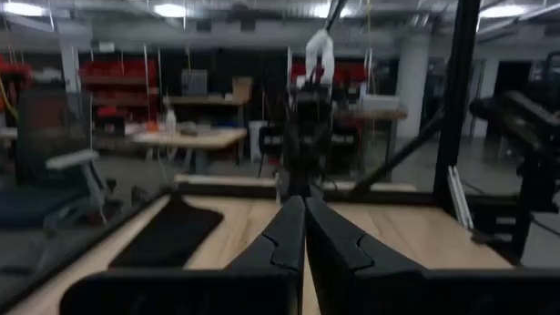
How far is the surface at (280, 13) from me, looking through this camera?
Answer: 473.4 cm.
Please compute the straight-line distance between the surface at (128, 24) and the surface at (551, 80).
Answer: 646.5 cm.
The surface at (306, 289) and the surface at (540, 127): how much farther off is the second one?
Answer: 32.8 cm.
